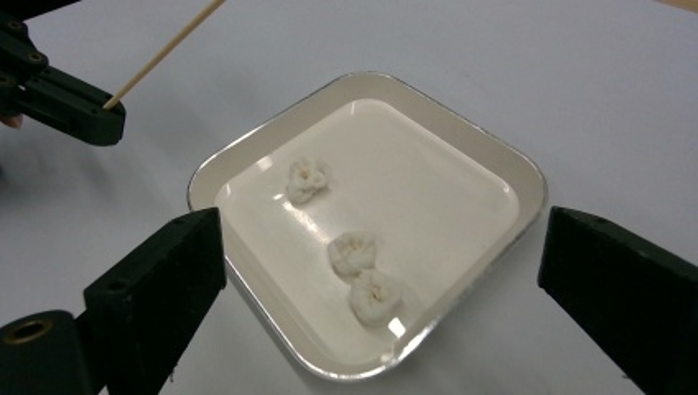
**How far from the tray at column 247, row 162 is the point at column 534, row 265 in m? Format: JSON**
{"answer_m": 0.169}

**Ranking the point at column 372, row 201 and the point at column 529, row 28 by distance from the camera, which comes out farther? Format: JSON**
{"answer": "point at column 529, row 28"}

**I need to know: is the point at column 525, row 369 over 0.3 m from the camera? Format: JSON**
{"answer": false}

**I'd like to know which is nearer the camera: the point at column 479, row 376 or the tray at column 247, row 162. Format: JSON**
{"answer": "point at column 479, row 376"}

**Give me the range from the camera to the point at column 660, row 117. Report lengths in m. Format: JSON**
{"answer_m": 0.219}

**Compute the depth of the point at column 534, row 265 in camera coordinates. Report lengths in m. Format: JSON**
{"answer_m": 0.172}

